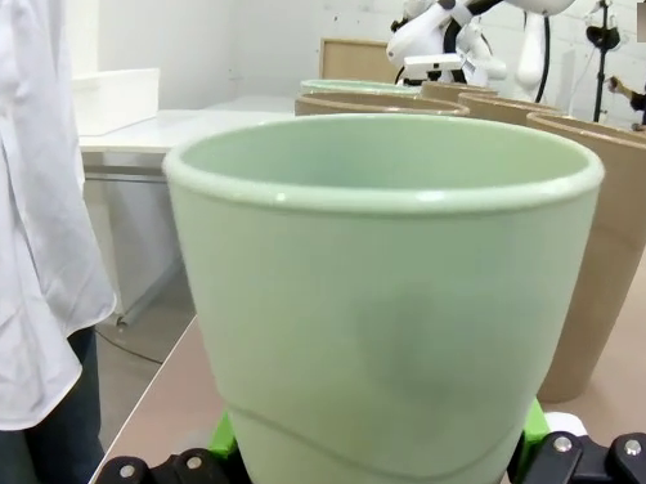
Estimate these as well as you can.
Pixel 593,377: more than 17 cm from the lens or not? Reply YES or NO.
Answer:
YES.
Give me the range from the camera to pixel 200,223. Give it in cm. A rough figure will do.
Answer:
The depth is 6 cm.
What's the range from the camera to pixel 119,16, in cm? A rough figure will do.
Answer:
Around 162 cm.
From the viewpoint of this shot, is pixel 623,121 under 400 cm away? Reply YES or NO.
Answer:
YES.
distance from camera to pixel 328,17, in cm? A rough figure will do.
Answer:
About 320 cm.
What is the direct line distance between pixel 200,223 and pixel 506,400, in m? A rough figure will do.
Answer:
The distance is about 0.06 m.
